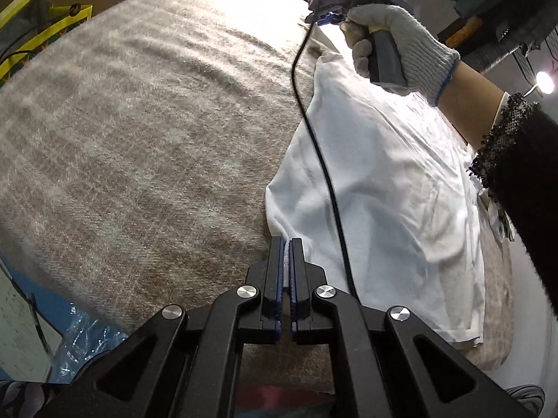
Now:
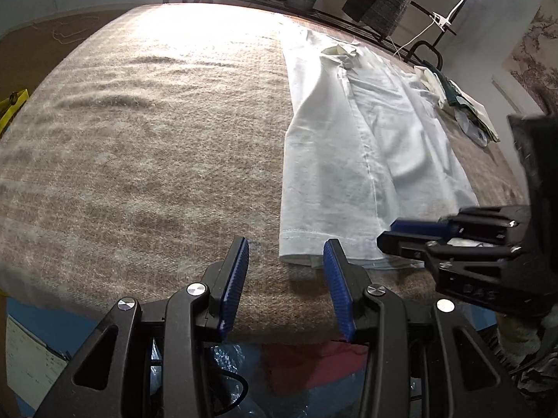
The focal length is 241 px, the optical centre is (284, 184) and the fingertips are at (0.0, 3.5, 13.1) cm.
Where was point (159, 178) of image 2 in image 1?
[245, 193]
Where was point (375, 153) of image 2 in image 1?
[427, 231]
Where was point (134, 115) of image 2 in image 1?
[224, 98]
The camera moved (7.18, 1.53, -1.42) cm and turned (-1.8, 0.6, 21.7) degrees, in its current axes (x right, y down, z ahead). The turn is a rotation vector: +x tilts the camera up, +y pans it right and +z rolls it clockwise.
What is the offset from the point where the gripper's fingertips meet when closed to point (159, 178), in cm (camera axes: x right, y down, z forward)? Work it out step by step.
Match in image 1: (245, 193)
Lens distortion: too large to triangulate
Depth ≈ 16.7 cm
Right of the camera ≈ -9.6 cm
Down from the camera ≈ -0.5 cm
From the fingertips = (right, down, depth) - fingertips = (-9.6, -0.5, 16.7) - (0.0, 3.5, 13.1) = (-9.6, -4.0, 3.6) cm
If I closed now, would that point be between the fingertips? no
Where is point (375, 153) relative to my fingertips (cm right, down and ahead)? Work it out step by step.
Match in image 1: (427, 231)
Lens distortion: too large to triangulate
Depth ≈ 24.0 cm
Right of the camera ≈ 9.6 cm
Down from the camera ≈ -3.3 cm
From the fingertips = (right, down, depth) - fingertips = (9.6, -3.3, 24.0) - (0.0, 3.5, 13.1) = (9.6, -6.8, 10.9) cm
If I closed now, would that point be between the fingertips? no
